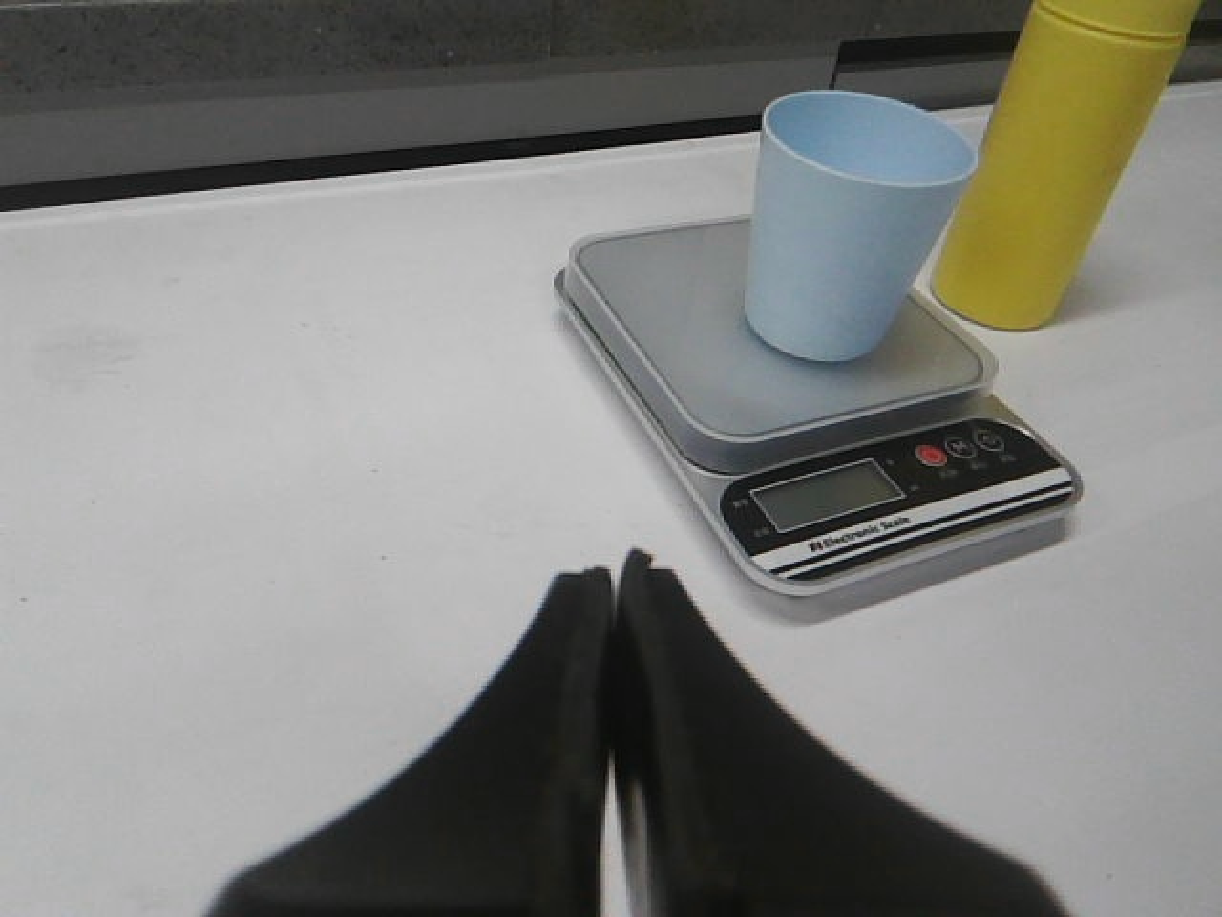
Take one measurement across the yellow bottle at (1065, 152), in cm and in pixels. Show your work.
True size ≈ 6.0 cm
Edges: (989, 123), (1119, 173)
Apparent size = √((1119 − 989)² + (173 − 123)²) = 139 px
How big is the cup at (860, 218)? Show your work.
True size ≈ 10.0 cm
Edges: (845, 359), (874, 95)
Apparent size = √((874 − 845)² + (359 − 95)²) = 266 px
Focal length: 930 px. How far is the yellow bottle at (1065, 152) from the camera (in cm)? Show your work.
Depth = focal length × true size ÷ apparent size = 930 × 6.0 ÷ 139 = 40.1 cm
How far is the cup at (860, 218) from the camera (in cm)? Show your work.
Depth = focal length × true size ÷ apparent size = 930 × 10.0 ÷ 266 = 35.0 cm
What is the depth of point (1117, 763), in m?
0.291
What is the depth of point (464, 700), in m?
0.285
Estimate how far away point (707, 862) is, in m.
0.061
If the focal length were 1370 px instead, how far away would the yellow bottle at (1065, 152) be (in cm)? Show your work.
Depth = focal length × true size ÷ apparent size = 1370 × 6.0 ÷ 139 = 59.1 cm
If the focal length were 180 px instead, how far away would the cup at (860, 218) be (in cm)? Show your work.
Depth = focal length × true size ÷ apparent size = 180 × 10.0 ÷ 266 = 6.8 cm
